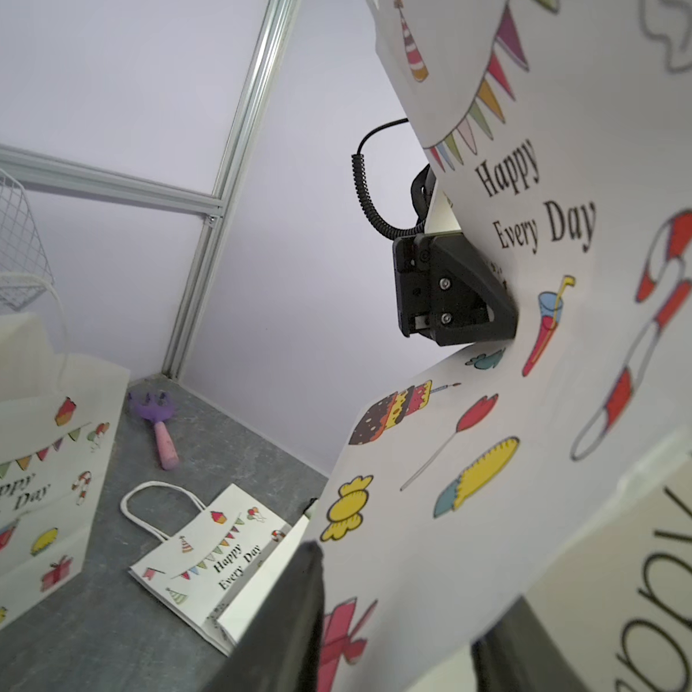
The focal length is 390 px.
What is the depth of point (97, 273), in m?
0.66
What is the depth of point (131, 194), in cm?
63.9
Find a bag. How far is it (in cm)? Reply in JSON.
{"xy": [202, 565], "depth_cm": 54.7}
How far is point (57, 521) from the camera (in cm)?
40.7
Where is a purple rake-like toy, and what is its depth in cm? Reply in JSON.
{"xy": [151, 407], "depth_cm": 75.2}
